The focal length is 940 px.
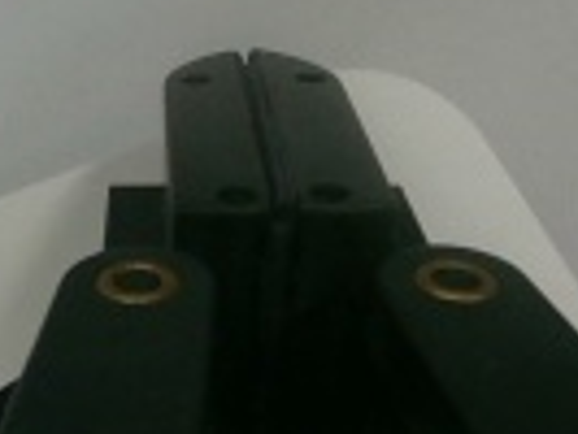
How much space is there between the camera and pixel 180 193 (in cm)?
8.1

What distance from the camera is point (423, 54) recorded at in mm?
152

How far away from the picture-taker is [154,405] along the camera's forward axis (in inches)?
2.39

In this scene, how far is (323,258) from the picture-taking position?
0.079 metres

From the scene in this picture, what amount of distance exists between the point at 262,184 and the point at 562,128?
8.1 cm

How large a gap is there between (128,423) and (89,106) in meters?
0.092

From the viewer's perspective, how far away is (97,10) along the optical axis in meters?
0.150

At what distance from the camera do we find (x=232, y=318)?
79mm

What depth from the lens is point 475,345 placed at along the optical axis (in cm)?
6.7

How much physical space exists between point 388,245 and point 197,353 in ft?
0.074

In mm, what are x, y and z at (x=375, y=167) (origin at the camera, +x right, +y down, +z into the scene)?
(8, -5, 87)

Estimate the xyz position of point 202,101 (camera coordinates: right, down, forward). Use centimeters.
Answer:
(-0.9, -1.2, 9.4)

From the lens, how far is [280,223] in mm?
80

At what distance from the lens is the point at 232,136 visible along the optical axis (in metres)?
0.089

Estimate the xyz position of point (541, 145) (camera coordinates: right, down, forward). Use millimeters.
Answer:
(38, -11, 148)
